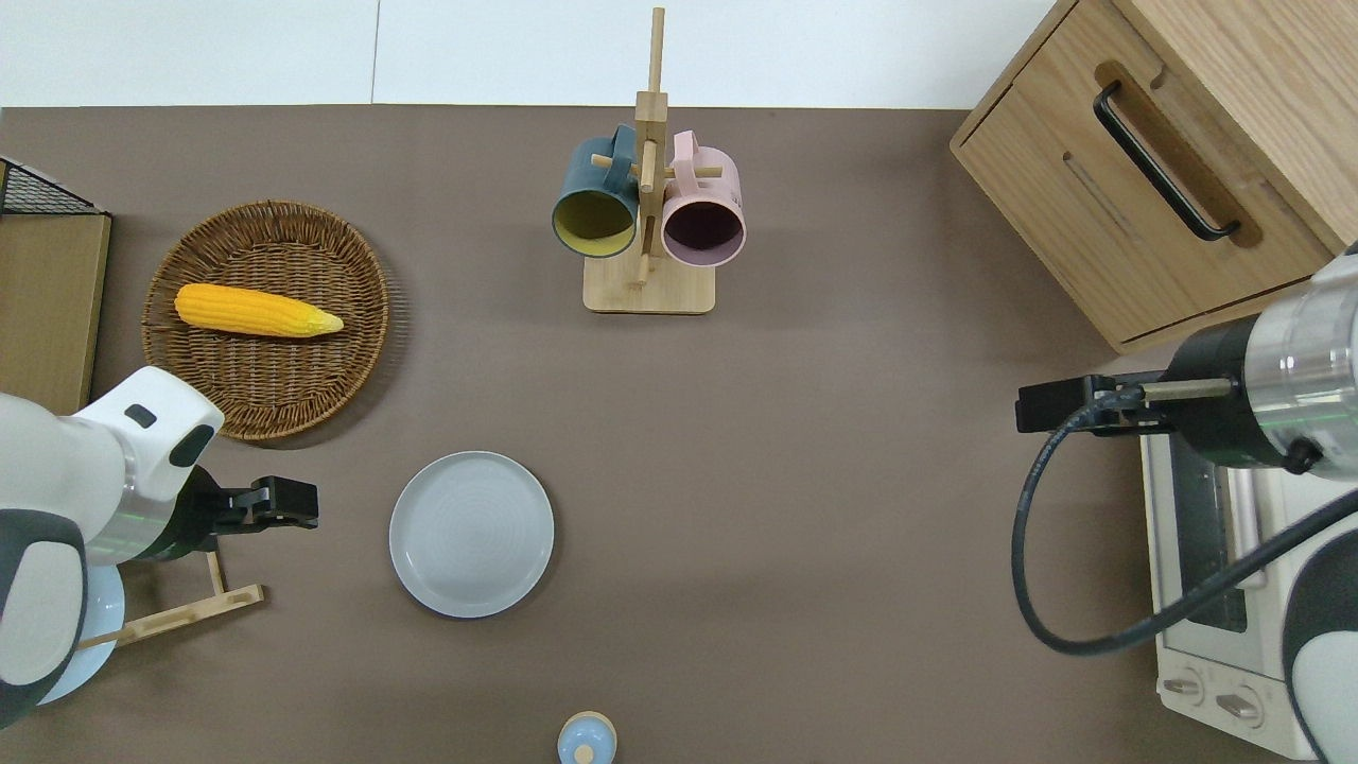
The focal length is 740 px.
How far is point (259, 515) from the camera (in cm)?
58.8
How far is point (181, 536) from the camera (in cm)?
50.8
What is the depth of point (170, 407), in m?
0.477
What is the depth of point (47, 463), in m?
0.389
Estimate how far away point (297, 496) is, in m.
0.582
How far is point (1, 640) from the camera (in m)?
0.346
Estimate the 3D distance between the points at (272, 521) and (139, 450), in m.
0.148
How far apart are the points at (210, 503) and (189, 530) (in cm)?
2.4
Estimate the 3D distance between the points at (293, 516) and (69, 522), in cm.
21.0
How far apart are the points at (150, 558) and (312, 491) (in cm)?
12.1
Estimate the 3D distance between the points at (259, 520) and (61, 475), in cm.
19.7
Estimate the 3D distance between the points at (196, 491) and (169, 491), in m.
0.042
